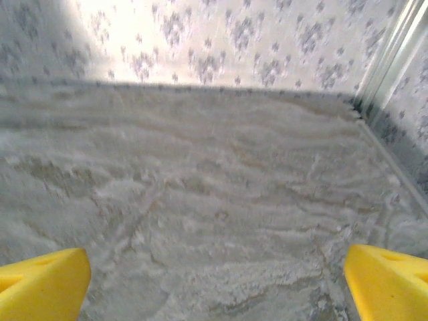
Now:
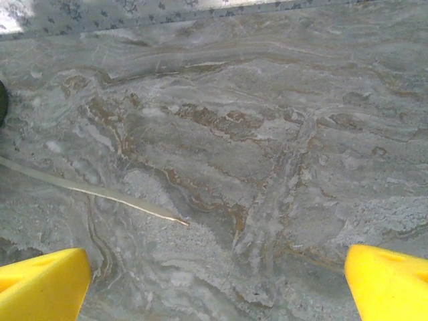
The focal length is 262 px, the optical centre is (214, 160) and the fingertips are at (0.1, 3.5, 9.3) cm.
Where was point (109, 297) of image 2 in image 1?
out of view
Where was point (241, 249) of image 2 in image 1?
out of view
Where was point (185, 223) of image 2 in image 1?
out of view
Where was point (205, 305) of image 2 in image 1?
out of view
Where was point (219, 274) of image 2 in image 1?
out of view
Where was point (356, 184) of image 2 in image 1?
[191, 249]
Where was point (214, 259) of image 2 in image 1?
out of view
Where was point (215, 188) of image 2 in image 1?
[19, 252]
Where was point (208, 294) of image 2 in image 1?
out of view
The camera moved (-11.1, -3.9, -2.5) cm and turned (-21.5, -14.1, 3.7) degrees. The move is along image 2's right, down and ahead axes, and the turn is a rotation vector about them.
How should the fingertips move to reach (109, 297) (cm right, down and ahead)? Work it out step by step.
Match in image 1: out of view, so can't triangulate
Depth ≈ 27.7 cm
Right of the camera ≈ -11.3 cm
Down from the camera ≈ 14.6 cm
Offset = (right, down, depth) - fingertips = (-11.3, 14.6, 27.7) - (0.1, 3.5, 9.3) = (-11.4, 11.1, 18.4) cm
Would closing now pinch that exact spot? no
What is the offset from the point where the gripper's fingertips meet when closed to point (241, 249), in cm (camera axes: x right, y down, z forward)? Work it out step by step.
Match in image 1: out of view, so can't triangulate
Depth ≈ 27.5 cm
Right of the camera = (x - centre x) * depth / focal length = (241 - 214) * 27.5 / 262 = 2.8 cm
Down from the camera = (y - centre y) * depth / focal length = (249 - 160) * 27.5 / 262 = 9.3 cm
Offset = (right, down, depth) - fingertips = (2.8, 9.3, 27.5) - (0.1, 3.5, 9.3) = (2.7, 5.8, 18.2) cm
Would closing now pinch that exact spot? no
